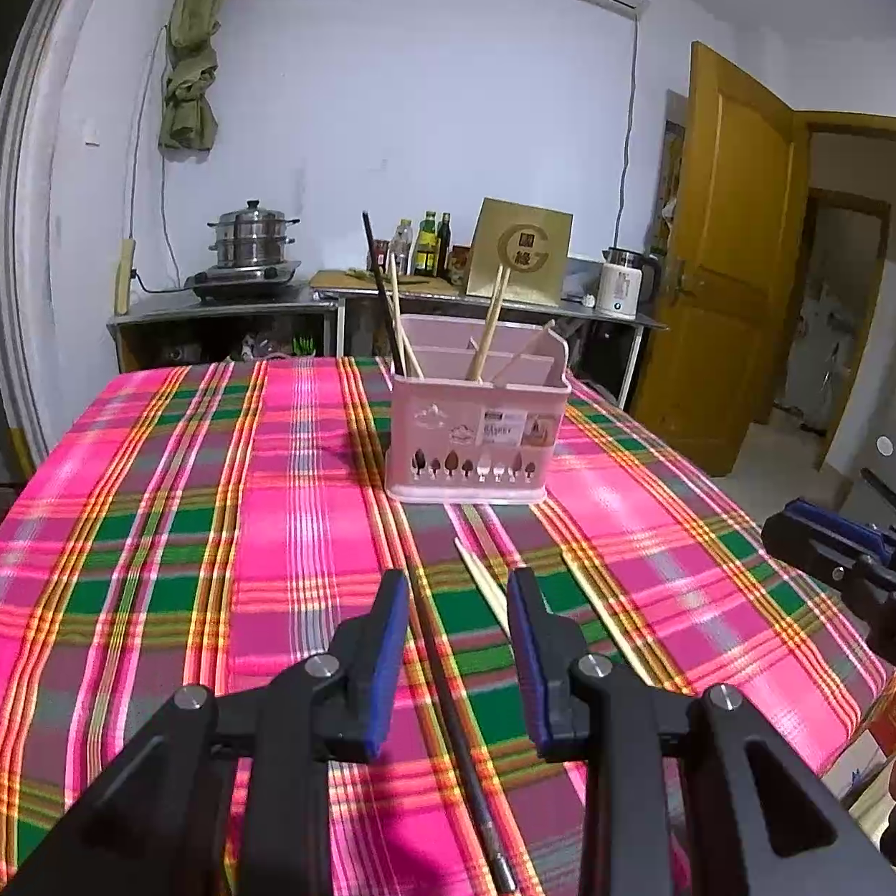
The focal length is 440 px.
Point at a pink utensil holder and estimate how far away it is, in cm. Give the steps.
Position in the image: (480, 434)
Opposite edges: (472, 503), (485, 317)
Apparent size = sqrt((485 - 472)**2 + (503 - 317)**2) = 186 px
True size ~ 16.0 cm
Depth = focal length * true size / apparent size = 440 * 16.0 / 186 = 37.8 cm
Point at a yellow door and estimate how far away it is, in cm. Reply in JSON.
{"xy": [713, 262], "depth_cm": 137.5}
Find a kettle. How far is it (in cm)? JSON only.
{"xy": [623, 287], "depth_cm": 129.9}
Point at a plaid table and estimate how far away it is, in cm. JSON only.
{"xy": [175, 549], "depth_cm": 28.2}
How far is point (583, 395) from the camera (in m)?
0.660
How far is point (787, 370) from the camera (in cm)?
278.0
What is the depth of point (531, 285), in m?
1.267
